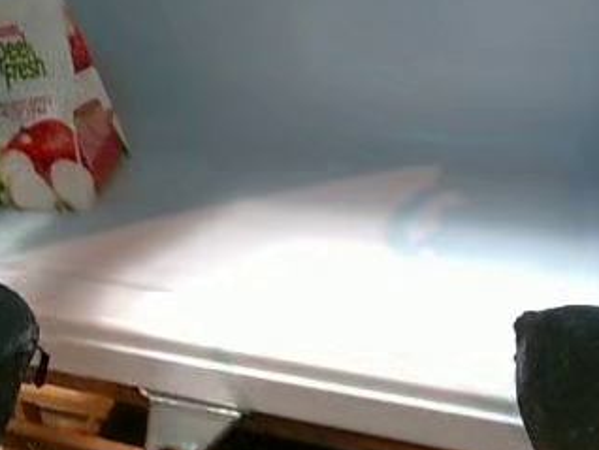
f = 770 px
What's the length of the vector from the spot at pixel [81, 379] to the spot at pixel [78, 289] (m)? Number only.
0.043

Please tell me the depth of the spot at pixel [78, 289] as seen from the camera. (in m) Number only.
0.348

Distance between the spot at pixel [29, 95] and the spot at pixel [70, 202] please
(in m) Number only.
0.060

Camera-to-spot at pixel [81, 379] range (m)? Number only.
0.350

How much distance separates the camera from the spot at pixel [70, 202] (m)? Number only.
0.396

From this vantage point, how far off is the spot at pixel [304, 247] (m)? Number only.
0.373

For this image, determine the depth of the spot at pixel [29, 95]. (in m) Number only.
0.389

